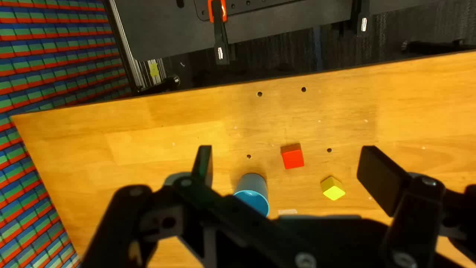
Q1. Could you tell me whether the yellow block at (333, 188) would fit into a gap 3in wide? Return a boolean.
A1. true

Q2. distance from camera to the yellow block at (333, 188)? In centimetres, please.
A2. The yellow block at (333, 188) sits about 53.2cm away.

